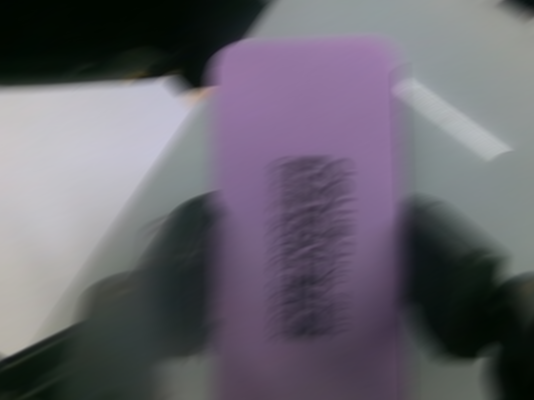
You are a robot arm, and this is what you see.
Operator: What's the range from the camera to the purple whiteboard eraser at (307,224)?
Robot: ~8.1 cm
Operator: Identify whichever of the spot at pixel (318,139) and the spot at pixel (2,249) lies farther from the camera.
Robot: the spot at pixel (2,249)
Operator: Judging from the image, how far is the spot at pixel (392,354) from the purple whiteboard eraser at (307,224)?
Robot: ~3.4 cm
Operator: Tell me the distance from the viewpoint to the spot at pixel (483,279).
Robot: ~6.5 cm
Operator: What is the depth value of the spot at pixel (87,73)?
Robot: ~144.5 cm
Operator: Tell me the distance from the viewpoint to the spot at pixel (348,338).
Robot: ~7.9 cm
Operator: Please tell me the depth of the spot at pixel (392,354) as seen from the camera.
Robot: ~7.8 cm
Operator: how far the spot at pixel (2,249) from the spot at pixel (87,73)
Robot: ~138.9 cm
